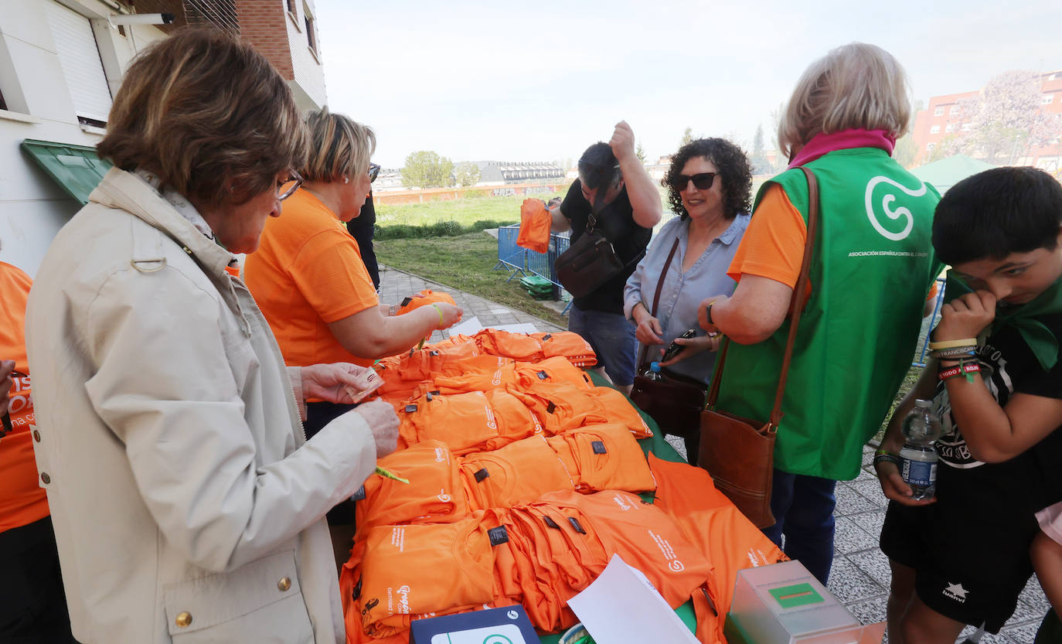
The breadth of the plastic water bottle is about 0.075 m.
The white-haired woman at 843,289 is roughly 0.405 m across.
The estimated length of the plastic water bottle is 0.205 m.
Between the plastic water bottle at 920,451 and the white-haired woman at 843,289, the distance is 0.373 m.
